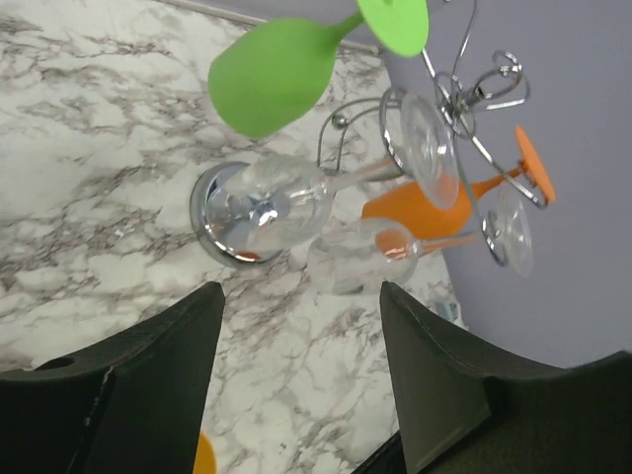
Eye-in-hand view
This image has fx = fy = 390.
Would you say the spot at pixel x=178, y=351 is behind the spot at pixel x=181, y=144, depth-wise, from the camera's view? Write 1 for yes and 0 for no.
0
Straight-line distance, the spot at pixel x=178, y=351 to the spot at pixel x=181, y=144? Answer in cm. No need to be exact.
Approximately 44 cm
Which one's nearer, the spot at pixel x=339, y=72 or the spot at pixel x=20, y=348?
The spot at pixel x=20, y=348
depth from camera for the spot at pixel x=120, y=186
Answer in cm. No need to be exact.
Approximately 43 cm
